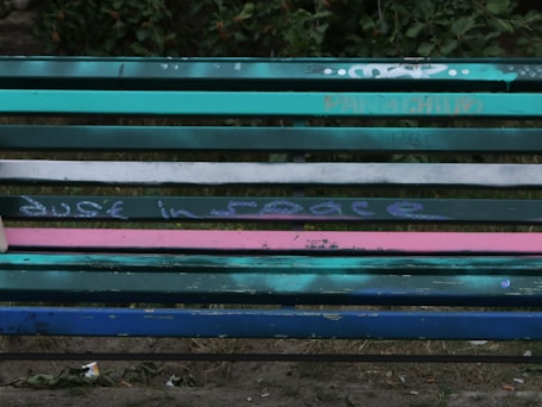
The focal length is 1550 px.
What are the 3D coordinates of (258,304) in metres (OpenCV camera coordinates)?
(-0.03, 0.27, 4.24)

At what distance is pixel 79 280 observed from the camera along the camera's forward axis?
164 inches

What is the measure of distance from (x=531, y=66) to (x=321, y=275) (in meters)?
1.06

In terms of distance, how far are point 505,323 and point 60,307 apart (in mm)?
1235

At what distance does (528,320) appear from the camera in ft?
13.3

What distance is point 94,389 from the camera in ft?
17.4

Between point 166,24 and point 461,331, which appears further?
point 166,24

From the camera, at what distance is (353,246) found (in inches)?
181

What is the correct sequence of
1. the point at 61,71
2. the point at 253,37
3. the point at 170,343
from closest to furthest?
the point at 61,71 < the point at 170,343 < the point at 253,37

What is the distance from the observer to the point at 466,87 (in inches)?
188

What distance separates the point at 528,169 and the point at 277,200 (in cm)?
76

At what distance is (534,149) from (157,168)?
114 centimetres

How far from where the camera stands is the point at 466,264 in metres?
4.23

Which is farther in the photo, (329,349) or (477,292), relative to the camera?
(329,349)

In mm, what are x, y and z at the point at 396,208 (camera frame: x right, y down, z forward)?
(378, 16, 4665)

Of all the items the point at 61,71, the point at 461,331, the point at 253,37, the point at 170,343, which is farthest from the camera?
the point at 253,37

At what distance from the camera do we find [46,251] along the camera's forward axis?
4.71 metres

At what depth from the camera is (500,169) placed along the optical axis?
15.2 feet

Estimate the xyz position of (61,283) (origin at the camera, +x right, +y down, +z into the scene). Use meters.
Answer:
(-0.56, 0.21, 4.16)

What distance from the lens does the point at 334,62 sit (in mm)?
4779

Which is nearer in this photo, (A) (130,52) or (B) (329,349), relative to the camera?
(B) (329,349)

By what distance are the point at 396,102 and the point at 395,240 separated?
43 cm

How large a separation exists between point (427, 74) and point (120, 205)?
3.32 feet
